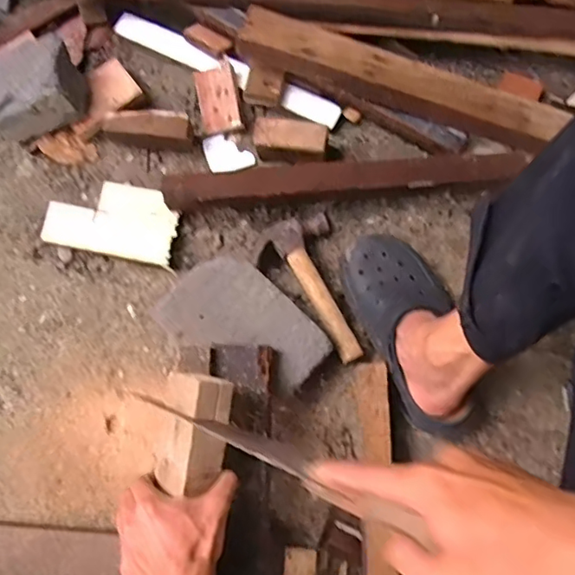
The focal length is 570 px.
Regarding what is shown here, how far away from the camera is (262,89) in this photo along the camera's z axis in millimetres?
779

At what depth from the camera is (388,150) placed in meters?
0.817

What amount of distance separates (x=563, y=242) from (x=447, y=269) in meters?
0.359

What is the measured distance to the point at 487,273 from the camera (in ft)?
1.720

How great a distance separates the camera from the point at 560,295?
1.515 feet

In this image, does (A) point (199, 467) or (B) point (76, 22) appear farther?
(B) point (76, 22)

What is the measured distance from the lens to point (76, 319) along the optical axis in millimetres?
769

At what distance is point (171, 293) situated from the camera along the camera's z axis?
0.694 metres

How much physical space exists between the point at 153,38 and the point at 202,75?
9.7 cm

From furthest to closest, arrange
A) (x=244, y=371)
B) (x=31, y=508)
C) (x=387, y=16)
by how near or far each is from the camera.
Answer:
(x=387, y=16), (x=31, y=508), (x=244, y=371)

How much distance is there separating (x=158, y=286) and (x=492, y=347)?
17.42 inches

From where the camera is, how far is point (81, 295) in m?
0.777

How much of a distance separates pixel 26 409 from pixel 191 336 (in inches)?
9.99

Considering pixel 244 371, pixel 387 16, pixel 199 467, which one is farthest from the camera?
pixel 387 16

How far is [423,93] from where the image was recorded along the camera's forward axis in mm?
738

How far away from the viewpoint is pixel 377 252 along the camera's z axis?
73.7 centimetres

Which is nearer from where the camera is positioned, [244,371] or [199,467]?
[199,467]

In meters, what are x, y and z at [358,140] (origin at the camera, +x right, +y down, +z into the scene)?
(0.101, -0.211, 0.817)

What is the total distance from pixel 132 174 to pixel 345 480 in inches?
23.32

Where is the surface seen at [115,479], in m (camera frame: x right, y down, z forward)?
(-0.220, 0.246, 0.727)

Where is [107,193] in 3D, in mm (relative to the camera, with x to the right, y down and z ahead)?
(-249, -130, 788)

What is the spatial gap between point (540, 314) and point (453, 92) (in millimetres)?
372

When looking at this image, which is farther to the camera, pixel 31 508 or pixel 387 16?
pixel 387 16
